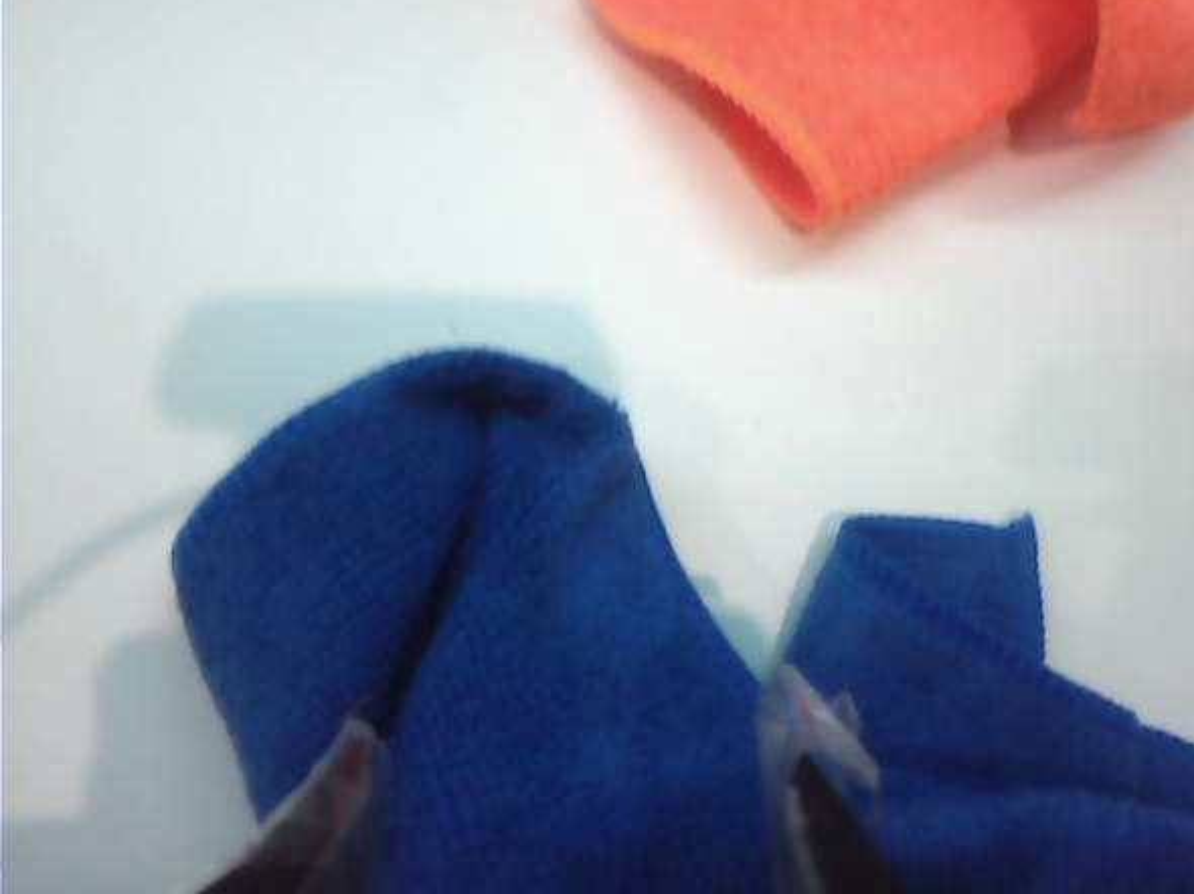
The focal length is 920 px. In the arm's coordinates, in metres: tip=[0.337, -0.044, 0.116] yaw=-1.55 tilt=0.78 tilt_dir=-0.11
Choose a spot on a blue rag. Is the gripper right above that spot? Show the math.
Blue rag: pixel (438, 555)
Spot straight below the gripper: (562, 741)
Gap right in the image ~ -0.021 m
Gap up in the image ~ 0.027 m
Image right, in the arm's axes = (cos(yaw), sin(yaw)) = (cos(-1.55), sin(-1.55)) = (0.021, -1.000)
Image up, in the arm's axes = (-sin(yaw), cos(yaw)) = (1.000, 0.021)
Move = gap right * image right + gap up * image up = -0.021 * (0.021, -1.000) + 0.027 * (1.000, 0.021) = (0.027, 0.022) m
Target = tip + move = (0.337, -0.044) + (0.027, 0.022) = (0.364, -0.022) m
Distance to move = sqrt(0.027**2 + 0.022**2) = 0.035 m
Lined up (within 0.02 m)? 0.035 >= 0.02, so no
